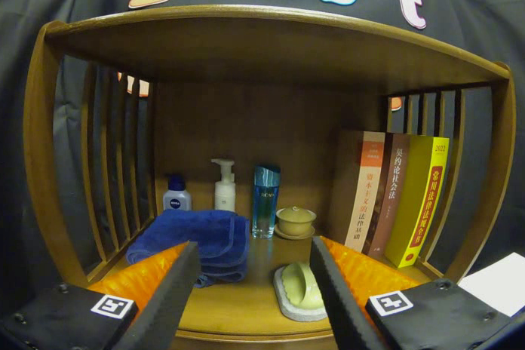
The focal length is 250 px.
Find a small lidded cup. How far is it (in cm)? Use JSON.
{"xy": [296, 220], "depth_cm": 46.4}
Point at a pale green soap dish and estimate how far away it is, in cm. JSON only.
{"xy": [301, 292], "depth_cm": 26.3}
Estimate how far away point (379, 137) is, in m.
0.362
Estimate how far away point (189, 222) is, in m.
0.396
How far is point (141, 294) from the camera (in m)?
0.078
